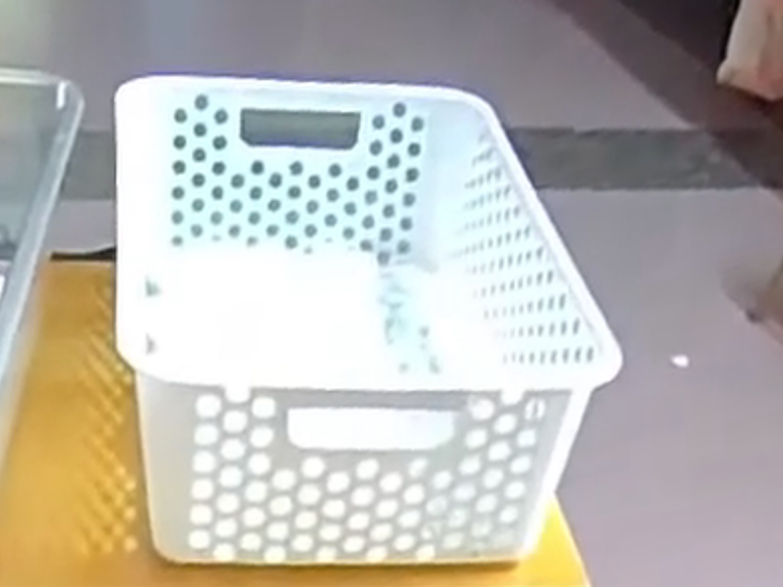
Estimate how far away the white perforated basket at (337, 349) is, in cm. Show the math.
Edges: (115, 343), (618, 343)
Real span ≈ 25.5 cm
Span in pixels = 618 - 115 = 503 px
Focal length ≈ 1440 px
Distance from the camera = focal length * real span / span in pixels = 1440 * 25.5 / 503 = 73.0 cm
